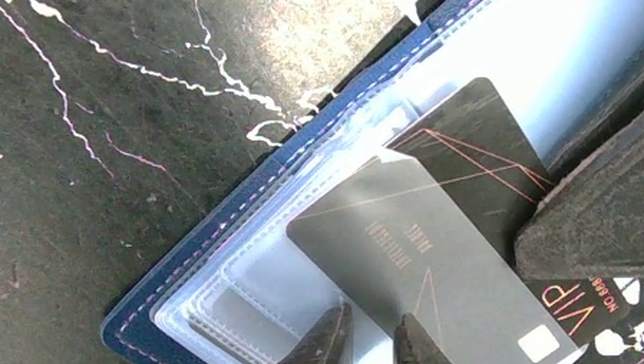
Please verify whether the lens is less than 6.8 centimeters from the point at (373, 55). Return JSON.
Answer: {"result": false}
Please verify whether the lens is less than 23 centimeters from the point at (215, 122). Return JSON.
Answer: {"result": true}
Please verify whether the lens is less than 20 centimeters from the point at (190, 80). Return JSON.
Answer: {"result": true}
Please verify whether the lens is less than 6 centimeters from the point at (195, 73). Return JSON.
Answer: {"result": false}
